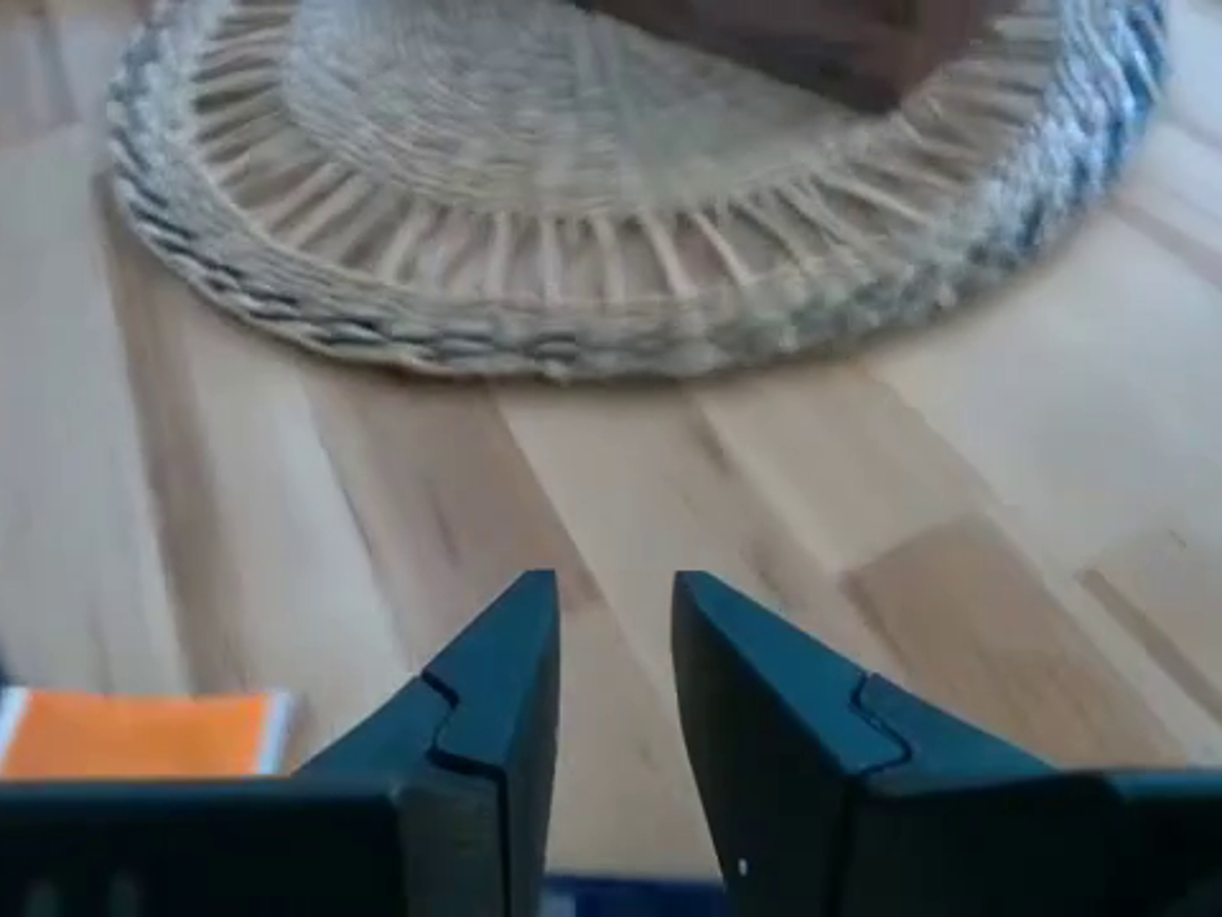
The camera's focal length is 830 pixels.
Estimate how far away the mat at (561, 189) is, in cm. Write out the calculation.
True span ~ 30.2 cm
Edges: (113, 189), (1108, 189)
Apparent span = 1108 - 113 = 995 px
Depth = focal length * true span / apparent span = 830 * 30.2 / 995 = 25.2 cm
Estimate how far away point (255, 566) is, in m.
0.187
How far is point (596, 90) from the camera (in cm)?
28.2
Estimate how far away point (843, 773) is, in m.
0.060
